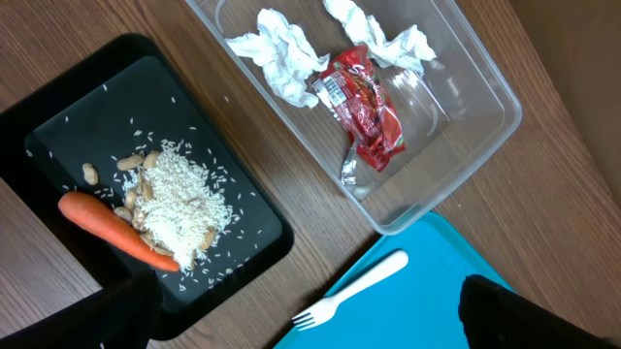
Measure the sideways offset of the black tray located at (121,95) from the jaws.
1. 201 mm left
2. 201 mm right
1
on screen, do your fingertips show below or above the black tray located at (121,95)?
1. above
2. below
2
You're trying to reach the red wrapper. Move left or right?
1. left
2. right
2
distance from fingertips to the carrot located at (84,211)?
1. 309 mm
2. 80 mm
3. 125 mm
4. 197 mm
1
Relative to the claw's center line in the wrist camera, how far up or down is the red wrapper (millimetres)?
3 mm up.
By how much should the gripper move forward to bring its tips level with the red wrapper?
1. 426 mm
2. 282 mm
2
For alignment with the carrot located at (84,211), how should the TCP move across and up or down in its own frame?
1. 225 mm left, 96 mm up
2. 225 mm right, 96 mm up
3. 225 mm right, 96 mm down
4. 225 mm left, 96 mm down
4
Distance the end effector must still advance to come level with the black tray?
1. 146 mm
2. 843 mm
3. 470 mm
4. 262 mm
4
